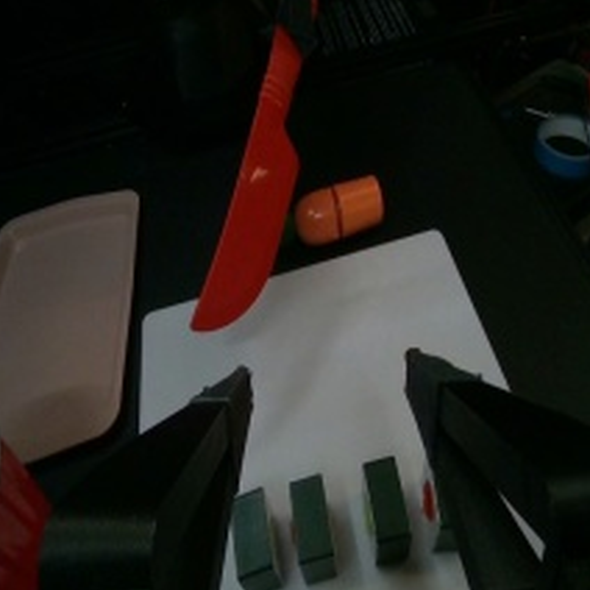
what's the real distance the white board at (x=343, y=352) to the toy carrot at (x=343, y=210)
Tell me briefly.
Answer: It comes to 96 millimetres.
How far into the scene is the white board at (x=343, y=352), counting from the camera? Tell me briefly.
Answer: That's 331 millimetres.
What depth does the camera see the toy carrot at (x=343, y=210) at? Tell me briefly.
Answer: 370 millimetres.
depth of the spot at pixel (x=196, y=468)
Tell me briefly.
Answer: Looks like 90 millimetres.
